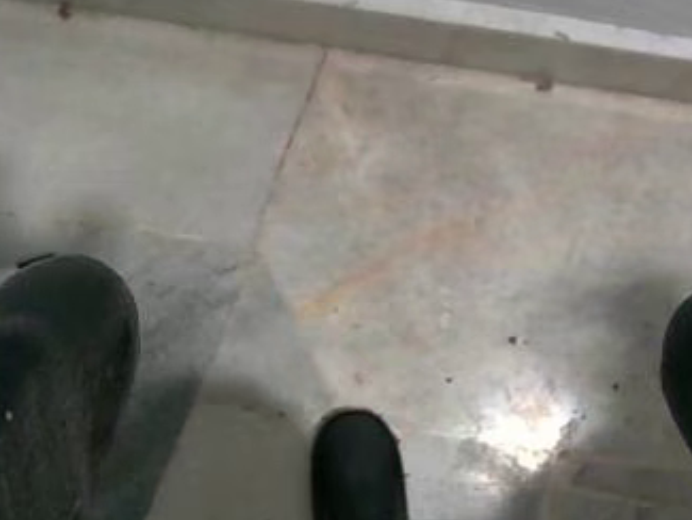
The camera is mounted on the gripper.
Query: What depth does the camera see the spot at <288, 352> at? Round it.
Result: Around 68cm
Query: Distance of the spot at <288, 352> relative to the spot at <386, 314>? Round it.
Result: Around 8cm
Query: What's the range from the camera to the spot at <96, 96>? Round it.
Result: Around 70cm
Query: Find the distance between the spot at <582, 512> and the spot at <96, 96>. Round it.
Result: Around 50cm
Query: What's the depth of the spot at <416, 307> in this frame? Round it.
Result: Around 69cm
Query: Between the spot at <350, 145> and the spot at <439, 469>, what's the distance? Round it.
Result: Around 26cm
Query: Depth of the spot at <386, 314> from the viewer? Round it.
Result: Around 68cm
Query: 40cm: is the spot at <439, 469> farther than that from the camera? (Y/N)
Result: Y
